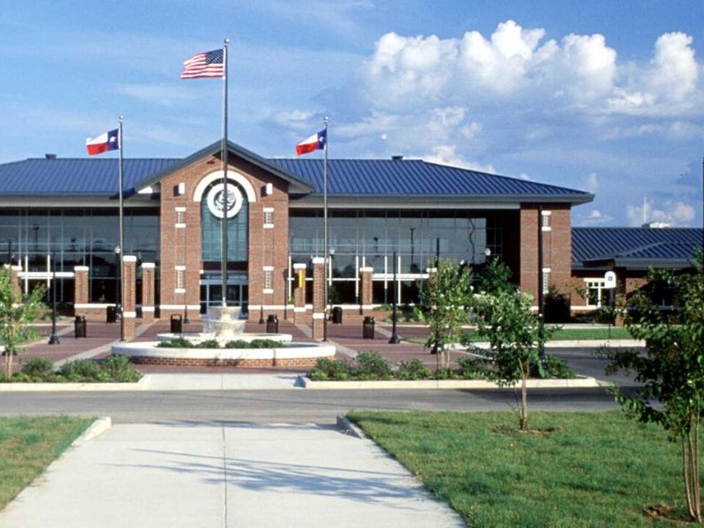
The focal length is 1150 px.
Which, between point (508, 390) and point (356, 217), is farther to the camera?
point (356, 217)

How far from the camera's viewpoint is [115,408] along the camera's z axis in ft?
63.8

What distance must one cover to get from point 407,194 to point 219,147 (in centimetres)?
1089

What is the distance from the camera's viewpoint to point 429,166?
232ft

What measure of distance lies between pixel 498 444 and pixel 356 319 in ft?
153

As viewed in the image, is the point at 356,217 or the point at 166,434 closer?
the point at 166,434

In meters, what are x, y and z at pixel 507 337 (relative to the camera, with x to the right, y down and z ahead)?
(2.10, 1.00, 15.93)

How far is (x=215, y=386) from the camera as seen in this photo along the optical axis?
77.4 ft

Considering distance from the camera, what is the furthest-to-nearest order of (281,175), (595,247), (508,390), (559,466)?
(595,247) → (281,175) → (508,390) → (559,466)

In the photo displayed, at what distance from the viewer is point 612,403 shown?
20702 mm

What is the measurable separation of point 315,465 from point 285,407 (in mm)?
7467

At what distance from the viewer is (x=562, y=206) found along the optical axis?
6236 centimetres

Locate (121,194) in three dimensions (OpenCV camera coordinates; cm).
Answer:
(-893, -271, 4384)

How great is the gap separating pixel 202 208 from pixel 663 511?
164 ft

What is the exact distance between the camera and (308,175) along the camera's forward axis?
224ft

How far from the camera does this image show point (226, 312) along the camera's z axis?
33.2 meters

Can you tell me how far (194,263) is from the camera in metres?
58.0

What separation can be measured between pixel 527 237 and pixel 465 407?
43.2 meters

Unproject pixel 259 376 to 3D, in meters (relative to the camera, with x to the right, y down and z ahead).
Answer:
(-2.12, 2.55, 26.07)

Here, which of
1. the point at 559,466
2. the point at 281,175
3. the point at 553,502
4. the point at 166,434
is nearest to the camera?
the point at 553,502

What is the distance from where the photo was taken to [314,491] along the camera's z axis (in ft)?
35.6

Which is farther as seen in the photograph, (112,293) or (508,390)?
(112,293)

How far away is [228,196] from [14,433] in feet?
143
